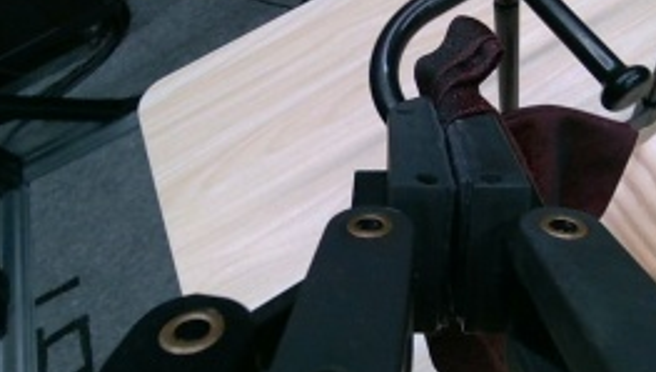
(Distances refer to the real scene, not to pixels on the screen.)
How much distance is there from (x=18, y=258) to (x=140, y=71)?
0.491 meters

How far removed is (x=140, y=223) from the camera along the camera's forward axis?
3.879 feet

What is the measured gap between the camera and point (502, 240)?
0.083 m

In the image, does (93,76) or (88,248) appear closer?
(88,248)

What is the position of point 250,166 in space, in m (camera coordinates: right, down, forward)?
(-0.051, -0.014, 0.378)

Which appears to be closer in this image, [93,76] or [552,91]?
[552,91]

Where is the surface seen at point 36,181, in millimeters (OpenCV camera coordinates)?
(-663, -16, 1340)

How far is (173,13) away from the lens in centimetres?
143.2

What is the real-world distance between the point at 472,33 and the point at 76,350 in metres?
1.148

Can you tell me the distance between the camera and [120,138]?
1308mm

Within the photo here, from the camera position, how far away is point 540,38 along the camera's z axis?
0.343 meters

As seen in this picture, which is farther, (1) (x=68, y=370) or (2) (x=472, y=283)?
(1) (x=68, y=370)

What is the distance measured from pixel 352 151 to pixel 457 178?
26.7 centimetres

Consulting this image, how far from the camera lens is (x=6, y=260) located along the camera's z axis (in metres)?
1.248

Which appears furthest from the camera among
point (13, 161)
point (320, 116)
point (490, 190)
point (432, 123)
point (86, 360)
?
point (13, 161)

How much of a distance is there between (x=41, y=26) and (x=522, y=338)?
1.512 meters

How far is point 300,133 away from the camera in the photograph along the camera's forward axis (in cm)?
37.6

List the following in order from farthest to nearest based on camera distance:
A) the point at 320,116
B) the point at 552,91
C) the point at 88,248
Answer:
the point at 88,248 → the point at 320,116 → the point at 552,91

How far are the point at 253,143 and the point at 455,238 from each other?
1.007 ft

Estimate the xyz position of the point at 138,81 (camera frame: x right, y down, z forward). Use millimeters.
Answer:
(-452, -256, 1362)

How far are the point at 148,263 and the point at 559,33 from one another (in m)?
1.101

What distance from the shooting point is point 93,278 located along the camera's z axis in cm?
116.6

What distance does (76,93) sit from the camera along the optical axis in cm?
141.4
